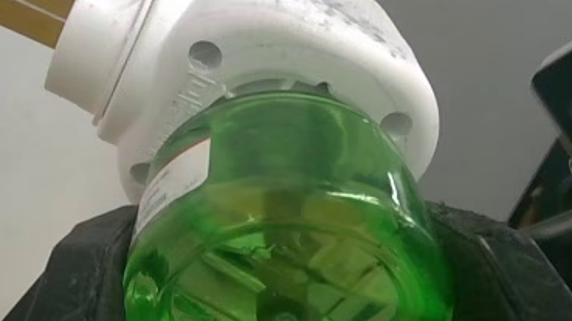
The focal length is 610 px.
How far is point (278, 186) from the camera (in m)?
0.074
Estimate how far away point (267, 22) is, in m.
0.096
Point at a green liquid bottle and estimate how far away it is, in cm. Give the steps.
Position in the image: (290, 296)
Edge pixels: (127, 275), (433, 237)
Size in pixels = sqrt((433 - 127)^2 + (275 - 237)^2) = 308 px
True size ≈ 3.9 cm
Depth = focal length * true size / size in pixels = 610 * 3.9 / 308 = 7.7 cm
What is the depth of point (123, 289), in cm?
8.0
